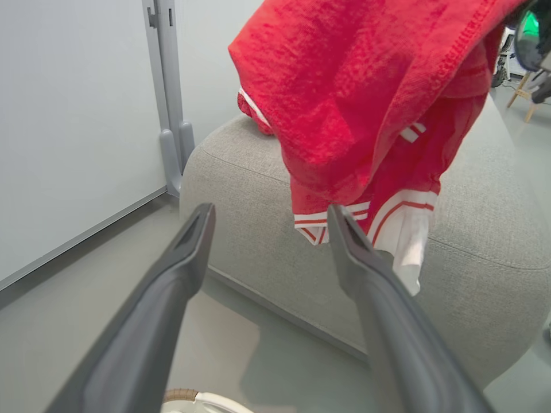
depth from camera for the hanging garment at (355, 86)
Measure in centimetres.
about 15.1cm

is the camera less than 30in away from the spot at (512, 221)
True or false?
true

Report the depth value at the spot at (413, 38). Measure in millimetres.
about 131mm

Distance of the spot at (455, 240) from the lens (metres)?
about 0.336m

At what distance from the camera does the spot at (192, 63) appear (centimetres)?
about 69.3cm

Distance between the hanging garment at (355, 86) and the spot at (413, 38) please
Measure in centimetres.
about 3.3cm

